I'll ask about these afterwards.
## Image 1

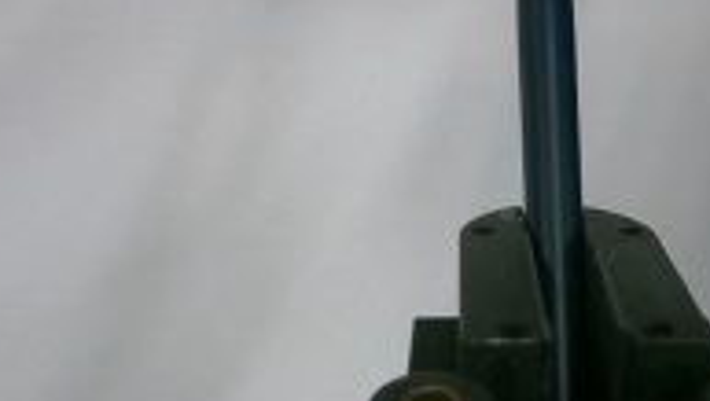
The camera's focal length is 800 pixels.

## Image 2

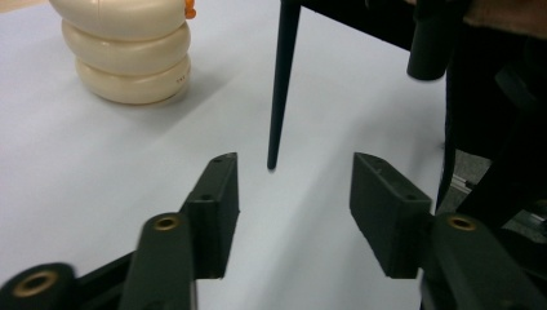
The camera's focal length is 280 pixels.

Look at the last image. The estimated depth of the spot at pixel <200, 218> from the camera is 7.3 cm.
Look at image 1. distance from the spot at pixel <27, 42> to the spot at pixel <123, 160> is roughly 3.6 cm
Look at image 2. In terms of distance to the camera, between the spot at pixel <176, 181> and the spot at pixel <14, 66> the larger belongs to the spot at pixel <14, 66>.
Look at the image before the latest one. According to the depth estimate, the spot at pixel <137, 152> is 18.6 cm from the camera.
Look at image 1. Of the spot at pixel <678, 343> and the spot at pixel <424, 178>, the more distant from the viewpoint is the spot at pixel <424, 178>.
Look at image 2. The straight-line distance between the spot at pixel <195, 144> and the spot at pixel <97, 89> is 9.9 cm.
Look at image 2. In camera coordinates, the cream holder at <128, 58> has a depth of 21.9 cm.
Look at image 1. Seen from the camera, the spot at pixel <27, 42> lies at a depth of 19.4 cm.
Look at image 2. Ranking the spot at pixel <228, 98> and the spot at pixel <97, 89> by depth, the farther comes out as the spot at pixel <228, 98>.
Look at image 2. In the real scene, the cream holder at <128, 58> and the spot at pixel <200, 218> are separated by 19.7 cm, point to point.
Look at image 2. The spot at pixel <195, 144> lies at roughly 25.0 cm from the camera.
